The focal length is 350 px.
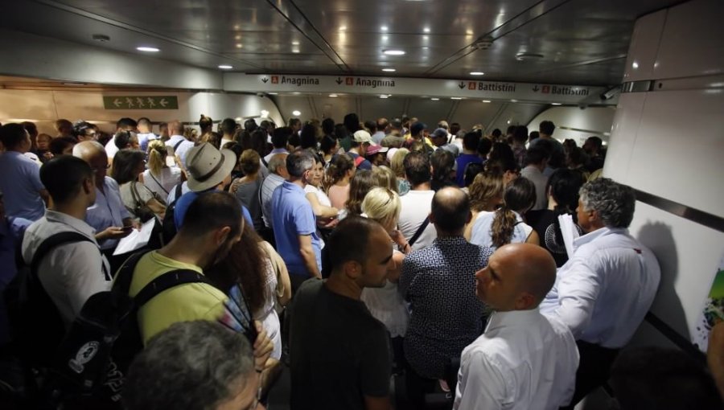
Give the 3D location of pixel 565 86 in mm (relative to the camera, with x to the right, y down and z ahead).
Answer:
(5445, -3168, 9234)

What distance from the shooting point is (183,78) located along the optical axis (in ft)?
23.1

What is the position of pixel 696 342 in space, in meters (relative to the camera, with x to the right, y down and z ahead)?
(1.69, 0.69, 1.74)

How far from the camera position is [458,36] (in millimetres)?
3604

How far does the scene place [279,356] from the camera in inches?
86.1

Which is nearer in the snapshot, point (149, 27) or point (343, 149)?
point (149, 27)

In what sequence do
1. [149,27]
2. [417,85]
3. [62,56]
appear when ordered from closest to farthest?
[149,27], [62,56], [417,85]

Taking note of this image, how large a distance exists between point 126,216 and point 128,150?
2.33ft

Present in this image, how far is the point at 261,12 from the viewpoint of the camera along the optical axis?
9.12 ft

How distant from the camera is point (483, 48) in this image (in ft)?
14.0

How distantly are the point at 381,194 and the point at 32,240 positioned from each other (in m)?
1.98

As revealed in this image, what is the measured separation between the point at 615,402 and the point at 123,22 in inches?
170

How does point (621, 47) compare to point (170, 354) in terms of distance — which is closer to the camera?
point (170, 354)

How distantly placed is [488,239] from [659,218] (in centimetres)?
105

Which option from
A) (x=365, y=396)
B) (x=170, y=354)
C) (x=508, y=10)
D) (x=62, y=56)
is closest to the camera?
(x=170, y=354)

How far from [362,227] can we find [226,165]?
5.38 feet

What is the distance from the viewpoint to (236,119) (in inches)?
408

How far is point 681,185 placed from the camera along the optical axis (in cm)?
204

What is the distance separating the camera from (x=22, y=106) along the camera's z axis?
8484 millimetres

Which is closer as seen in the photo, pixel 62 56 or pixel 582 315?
pixel 582 315

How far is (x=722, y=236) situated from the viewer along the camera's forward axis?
1748mm

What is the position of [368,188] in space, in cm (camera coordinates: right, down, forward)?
(6, -14, 298)

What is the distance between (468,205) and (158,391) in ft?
5.72
